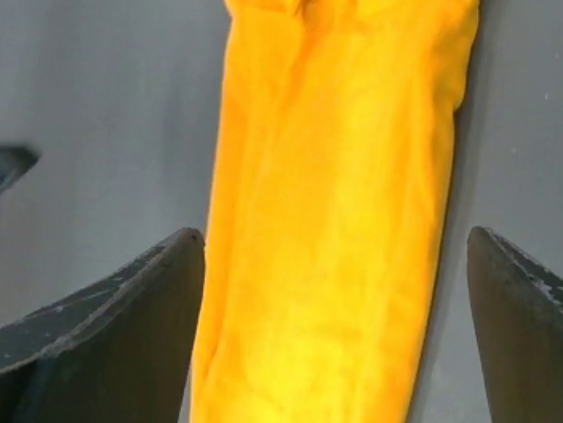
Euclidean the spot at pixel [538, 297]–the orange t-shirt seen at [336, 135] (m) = 0.246
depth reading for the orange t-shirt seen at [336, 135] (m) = 0.337
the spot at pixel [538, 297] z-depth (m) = 0.098
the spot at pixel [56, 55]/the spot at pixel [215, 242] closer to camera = spot at pixel [215, 242]
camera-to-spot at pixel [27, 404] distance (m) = 0.070
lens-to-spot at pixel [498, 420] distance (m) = 0.120
